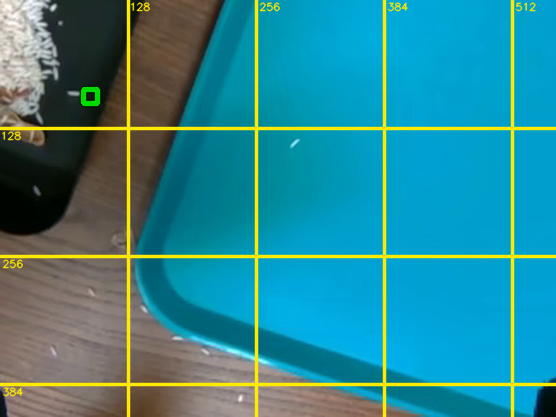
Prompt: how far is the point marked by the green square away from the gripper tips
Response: 24.2 cm

